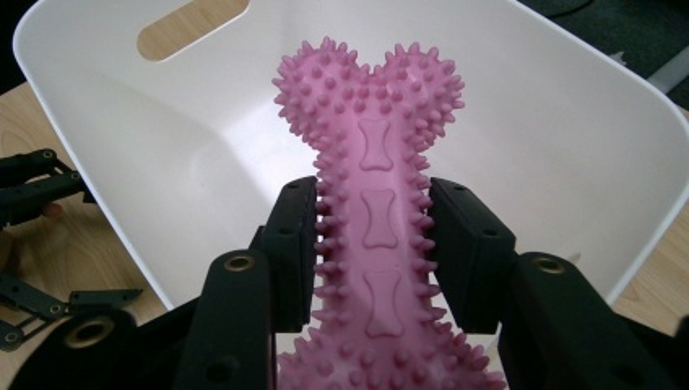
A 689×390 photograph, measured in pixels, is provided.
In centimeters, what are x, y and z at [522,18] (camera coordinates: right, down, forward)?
(8.0, -7.9, 15.8)

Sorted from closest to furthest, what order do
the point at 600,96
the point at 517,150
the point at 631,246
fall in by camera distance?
the point at 631,246, the point at 600,96, the point at 517,150

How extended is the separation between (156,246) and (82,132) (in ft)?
0.21

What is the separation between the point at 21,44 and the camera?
16.0 cm

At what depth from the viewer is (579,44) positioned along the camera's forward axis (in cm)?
14.5

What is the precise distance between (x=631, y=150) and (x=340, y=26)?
19.8 cm

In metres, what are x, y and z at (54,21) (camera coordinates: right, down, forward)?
(-0.146, -0.087, 0.177)

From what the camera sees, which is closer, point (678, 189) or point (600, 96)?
point (678, 189)

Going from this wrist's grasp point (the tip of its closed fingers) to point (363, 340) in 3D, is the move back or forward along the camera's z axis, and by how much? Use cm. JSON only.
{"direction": "back", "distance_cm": 4.3}

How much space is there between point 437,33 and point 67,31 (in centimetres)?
19.9

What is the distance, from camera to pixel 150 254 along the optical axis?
0.409ft

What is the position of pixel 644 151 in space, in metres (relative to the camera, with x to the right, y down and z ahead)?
(0.119, -0.017, 0.139)

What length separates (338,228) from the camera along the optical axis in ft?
0.26

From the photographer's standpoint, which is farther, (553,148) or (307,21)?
(307,21)

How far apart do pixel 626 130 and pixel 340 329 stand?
14.9cm

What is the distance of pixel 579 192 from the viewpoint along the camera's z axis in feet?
0.60

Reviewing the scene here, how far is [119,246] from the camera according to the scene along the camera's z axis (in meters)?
0.27

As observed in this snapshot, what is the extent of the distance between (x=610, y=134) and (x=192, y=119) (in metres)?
0.27

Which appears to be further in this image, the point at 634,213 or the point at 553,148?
the point at 553,148

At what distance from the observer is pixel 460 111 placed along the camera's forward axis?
22.5cm

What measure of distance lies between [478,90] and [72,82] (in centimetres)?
22.1

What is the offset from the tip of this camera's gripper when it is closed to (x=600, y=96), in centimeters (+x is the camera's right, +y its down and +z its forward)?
(10.0, -4.8, 3.6)

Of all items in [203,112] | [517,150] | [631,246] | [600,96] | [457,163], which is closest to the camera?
[631,246]

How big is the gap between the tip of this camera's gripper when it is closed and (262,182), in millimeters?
190

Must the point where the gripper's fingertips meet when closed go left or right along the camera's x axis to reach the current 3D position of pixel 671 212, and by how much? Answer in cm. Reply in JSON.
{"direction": "right", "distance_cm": 9.5}

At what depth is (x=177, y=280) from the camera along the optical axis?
0.13 m

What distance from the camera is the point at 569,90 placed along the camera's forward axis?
15.9cm
